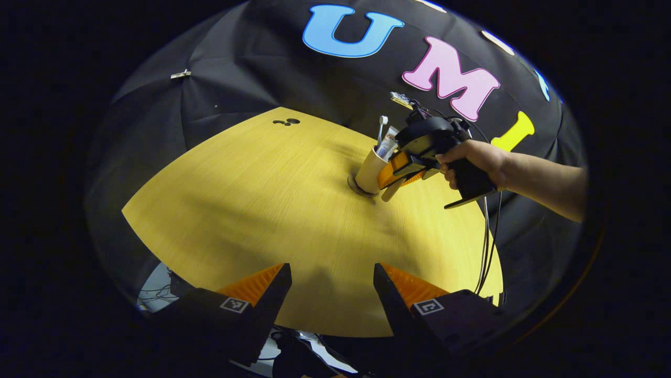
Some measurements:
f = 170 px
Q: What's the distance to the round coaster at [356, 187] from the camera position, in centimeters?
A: About 38.1 centimeters
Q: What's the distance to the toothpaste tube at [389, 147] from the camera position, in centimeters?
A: About 30.7 centimeters
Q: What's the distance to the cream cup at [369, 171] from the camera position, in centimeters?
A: About 34.6 centimeters
